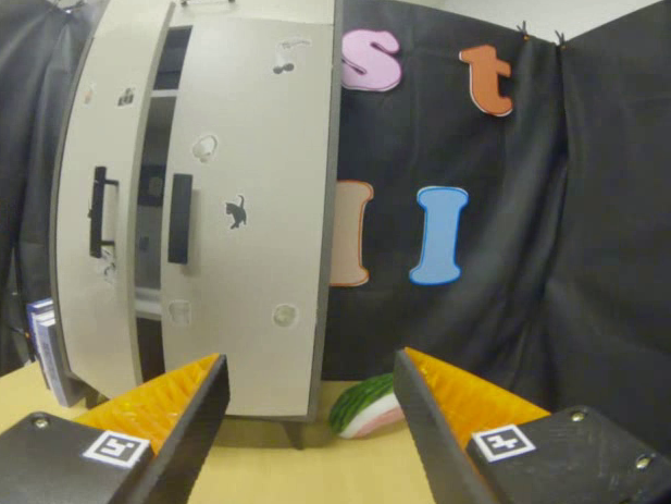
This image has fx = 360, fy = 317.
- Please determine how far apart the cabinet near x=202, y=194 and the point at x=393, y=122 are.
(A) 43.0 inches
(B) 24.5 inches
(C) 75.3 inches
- B
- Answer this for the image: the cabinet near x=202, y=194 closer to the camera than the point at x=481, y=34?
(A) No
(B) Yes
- B
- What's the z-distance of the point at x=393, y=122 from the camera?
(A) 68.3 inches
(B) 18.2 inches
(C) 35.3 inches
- C
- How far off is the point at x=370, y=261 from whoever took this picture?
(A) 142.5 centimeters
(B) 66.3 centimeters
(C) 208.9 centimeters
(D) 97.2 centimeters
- D
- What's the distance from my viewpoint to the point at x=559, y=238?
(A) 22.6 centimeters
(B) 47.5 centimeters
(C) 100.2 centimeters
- C
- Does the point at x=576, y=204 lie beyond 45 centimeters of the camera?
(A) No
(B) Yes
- B
